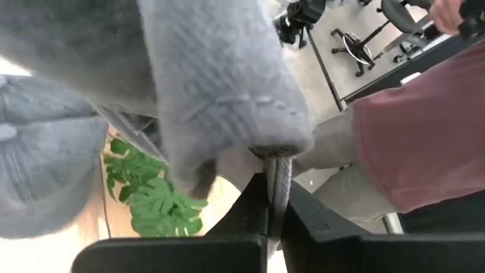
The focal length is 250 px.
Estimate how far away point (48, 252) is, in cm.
34.1
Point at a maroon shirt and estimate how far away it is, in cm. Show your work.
Location: (420, 120)
Edge pixels: (415, 78), (449, 197)
Size in pixels = √((449 - 415)² + (197 - 78)²) = 124 px
Actual size ≈ 39.5 cm
Distance from the camera = focal length × actual size / size in pixels = 250 × 39.5 / 124 = 79.6 cm
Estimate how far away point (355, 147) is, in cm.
95.7
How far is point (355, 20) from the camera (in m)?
3.488
